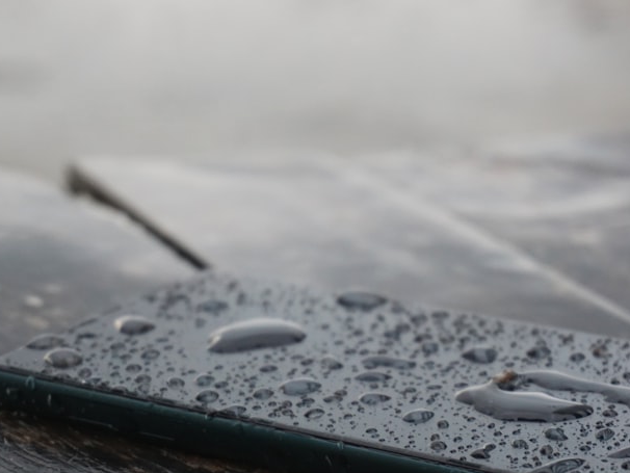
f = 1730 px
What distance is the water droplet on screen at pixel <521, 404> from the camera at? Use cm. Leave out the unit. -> 33.5
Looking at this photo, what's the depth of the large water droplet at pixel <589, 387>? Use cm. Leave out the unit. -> 34.3
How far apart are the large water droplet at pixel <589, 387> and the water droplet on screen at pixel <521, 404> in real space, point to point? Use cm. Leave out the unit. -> 1.6
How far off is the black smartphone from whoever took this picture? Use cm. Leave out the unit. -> 33.8
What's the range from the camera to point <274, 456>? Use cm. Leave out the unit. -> 33.2
